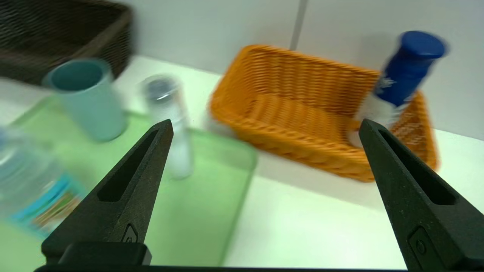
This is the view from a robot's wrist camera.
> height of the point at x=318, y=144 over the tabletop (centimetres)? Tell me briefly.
Its height is 8.6 cm.
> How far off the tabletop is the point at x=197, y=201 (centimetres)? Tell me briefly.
Its height is 0.0 cm.
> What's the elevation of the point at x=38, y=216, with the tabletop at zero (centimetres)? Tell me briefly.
It's 8.7 cm up.
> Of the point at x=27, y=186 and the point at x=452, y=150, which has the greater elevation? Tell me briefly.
The point at x=27, y=186 is higher.
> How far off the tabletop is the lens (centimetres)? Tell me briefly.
The camera is at 30.6 cm.
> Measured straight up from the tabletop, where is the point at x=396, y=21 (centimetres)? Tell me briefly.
Its height is 16.6 cm.
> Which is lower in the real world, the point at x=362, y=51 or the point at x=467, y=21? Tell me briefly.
The point at x=362, y=51 is lower.
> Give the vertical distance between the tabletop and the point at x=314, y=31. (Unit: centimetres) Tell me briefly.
Its height is 12.9 cm.
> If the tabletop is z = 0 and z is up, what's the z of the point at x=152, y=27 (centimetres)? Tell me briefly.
It's 7.4 cm up.
